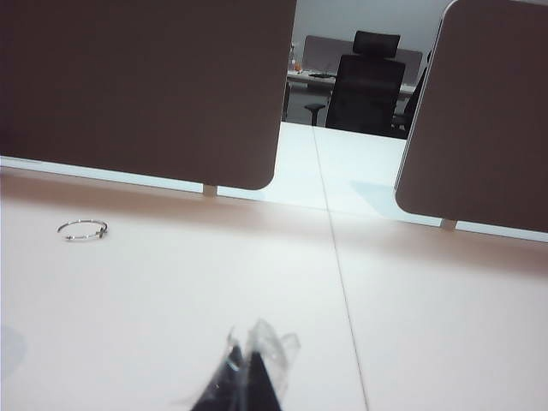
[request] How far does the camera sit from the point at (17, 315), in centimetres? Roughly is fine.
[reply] About 34 cm from the camera.
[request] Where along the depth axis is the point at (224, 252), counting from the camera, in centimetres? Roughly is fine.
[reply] It's roughly 49 cm from the lens.
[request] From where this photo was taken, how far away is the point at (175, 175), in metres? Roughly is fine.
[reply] Approximately 0.62 m.
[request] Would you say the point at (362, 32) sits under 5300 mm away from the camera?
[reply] yes
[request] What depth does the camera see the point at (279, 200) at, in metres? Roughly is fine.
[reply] I'd say 0.67 m.
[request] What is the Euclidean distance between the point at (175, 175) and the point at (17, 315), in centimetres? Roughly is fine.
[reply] Straight line: 32 cm.
